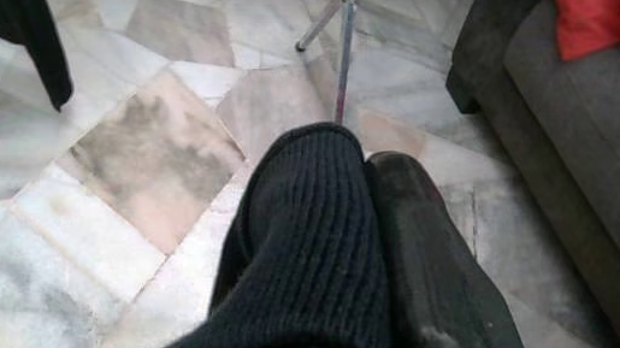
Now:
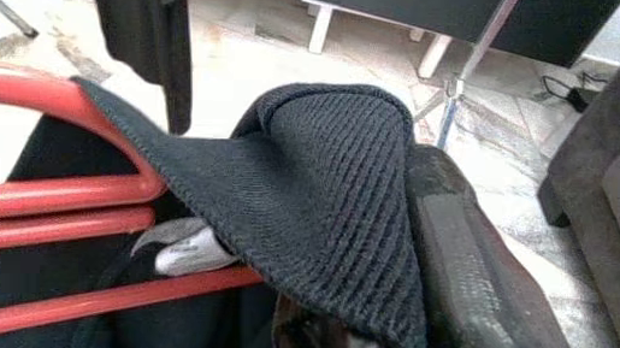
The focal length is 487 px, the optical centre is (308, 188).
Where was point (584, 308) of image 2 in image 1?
[505, 185]
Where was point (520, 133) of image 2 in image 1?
[419, 26]
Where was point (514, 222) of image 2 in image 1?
[429, 117]
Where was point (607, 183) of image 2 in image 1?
[508, 62]
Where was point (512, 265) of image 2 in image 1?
on the gripper
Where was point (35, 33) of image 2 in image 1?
out of view
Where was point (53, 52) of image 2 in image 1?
out of view
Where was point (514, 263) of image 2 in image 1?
on the gripper
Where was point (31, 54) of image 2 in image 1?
out of view
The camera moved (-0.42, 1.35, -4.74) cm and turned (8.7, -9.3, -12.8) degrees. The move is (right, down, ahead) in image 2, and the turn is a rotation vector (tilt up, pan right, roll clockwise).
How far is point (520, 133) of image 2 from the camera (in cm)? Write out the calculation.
In image 1: (419, 26)
Lens distortion: small
Corrected for the turn = (419, 26) rotated by (-8.7, 9.3, 12.8) degrees = (527, 135)
Disparity in x = 527 - 520 = 7 px, too small to triangulate
Estimated depth: about 156.1 cm
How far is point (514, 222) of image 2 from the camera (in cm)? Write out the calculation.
In image 1: (429, 117)
Lens distortion: small
Corrected for the turn = (429, 117) rotated by (-8.7, 9.3, 12.8) degrees = (521, 228)
Disparity in x = 521 - 514 = 7 px, too small to triangulate
Estimated depth: about 128.6 cm
